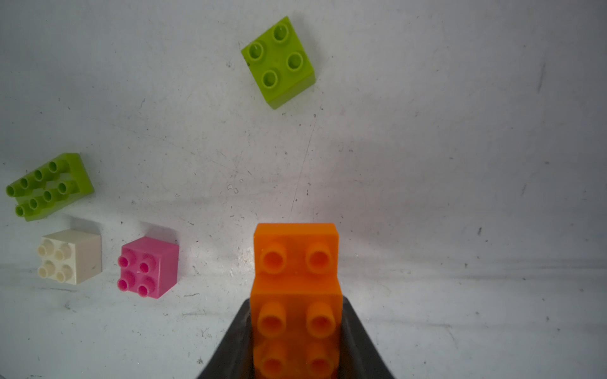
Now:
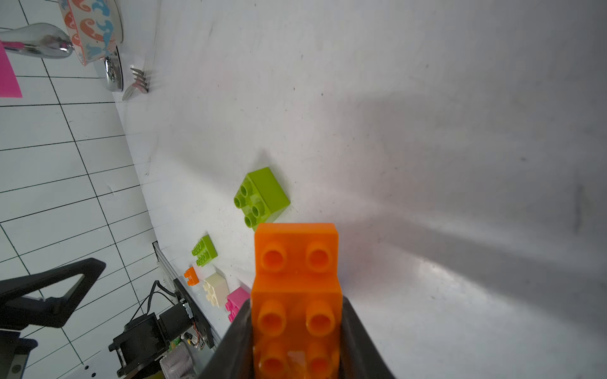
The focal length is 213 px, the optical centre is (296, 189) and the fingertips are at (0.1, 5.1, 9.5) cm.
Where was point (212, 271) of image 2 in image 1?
[60, 227]
